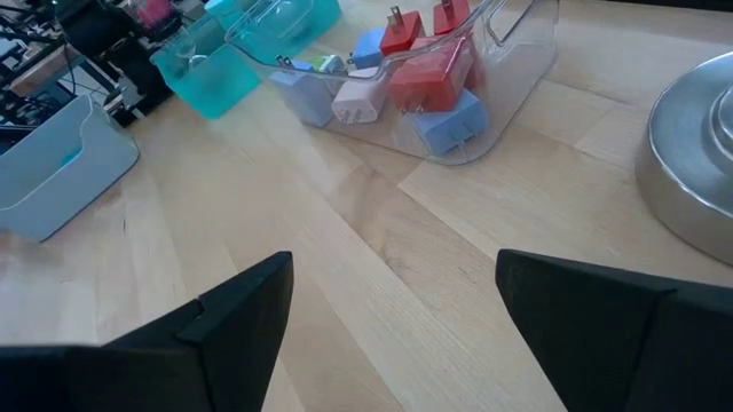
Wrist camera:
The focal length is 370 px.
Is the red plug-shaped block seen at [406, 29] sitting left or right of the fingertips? right
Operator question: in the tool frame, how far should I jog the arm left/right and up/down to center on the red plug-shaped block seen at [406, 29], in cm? right by 2.3; up by 8.3
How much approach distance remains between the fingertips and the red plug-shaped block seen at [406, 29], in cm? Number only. 23.9
